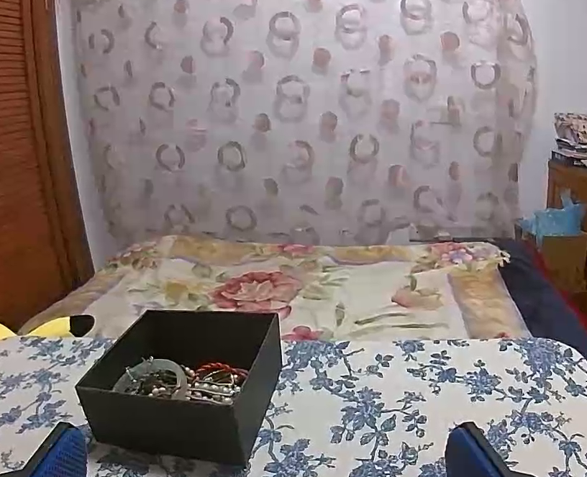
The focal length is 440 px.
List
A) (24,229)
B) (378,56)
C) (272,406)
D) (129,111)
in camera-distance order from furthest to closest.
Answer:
(129,111)
(378,56)
(24,229)
(272,406)

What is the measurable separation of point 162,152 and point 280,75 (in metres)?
0.710

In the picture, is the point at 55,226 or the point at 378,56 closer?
the point at 55,226

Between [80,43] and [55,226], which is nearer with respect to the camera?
[55,226]

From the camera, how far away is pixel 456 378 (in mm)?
354

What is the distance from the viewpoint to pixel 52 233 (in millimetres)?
1306

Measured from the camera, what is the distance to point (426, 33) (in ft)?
6.210

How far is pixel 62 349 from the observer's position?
0.445 metres

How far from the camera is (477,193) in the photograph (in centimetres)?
206.7

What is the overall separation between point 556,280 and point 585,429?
1095 mm

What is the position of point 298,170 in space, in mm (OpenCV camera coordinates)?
(28, -333, 2166)

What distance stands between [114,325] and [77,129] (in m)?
1.569

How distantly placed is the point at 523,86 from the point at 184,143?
171.3 centimetres

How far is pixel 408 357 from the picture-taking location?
388 mm

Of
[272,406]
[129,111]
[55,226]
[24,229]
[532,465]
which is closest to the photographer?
[532,465]

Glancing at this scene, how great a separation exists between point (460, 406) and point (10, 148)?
1.304m

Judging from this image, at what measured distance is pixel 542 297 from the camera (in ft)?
3.482

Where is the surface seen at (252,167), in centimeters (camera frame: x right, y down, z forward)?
(-20.1, -35.5, 218.0)

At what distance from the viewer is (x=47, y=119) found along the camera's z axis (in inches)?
49.12

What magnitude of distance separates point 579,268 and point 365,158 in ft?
3.654

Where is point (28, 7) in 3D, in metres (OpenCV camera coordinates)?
(-0.815, -0.780, 1.095)

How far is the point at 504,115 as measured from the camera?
1.934 metres

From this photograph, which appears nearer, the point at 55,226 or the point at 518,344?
the point at 518,344
